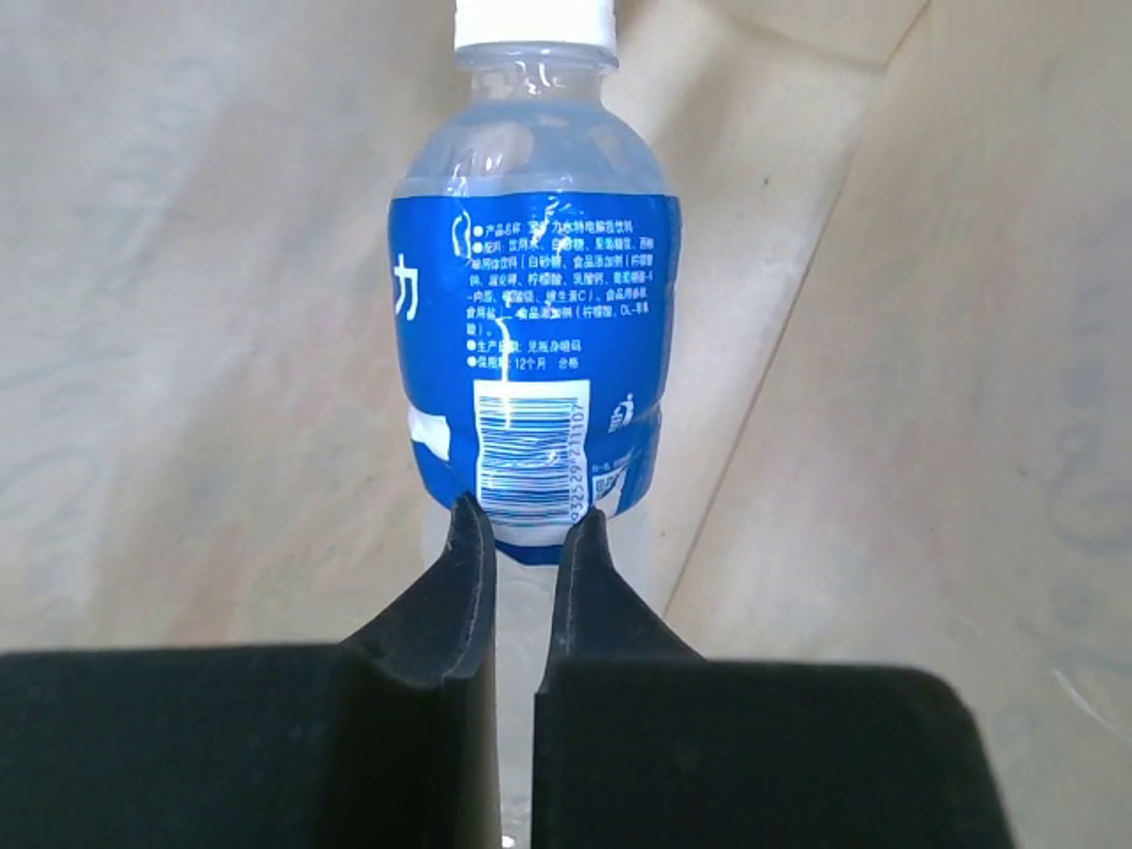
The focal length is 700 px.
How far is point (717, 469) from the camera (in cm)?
28.2
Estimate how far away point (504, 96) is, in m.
0.13
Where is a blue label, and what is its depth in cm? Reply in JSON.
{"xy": [533, 299], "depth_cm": 12.1}
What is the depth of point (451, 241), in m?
0.12
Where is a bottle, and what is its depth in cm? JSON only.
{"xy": [536, 213], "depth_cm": 11.9}
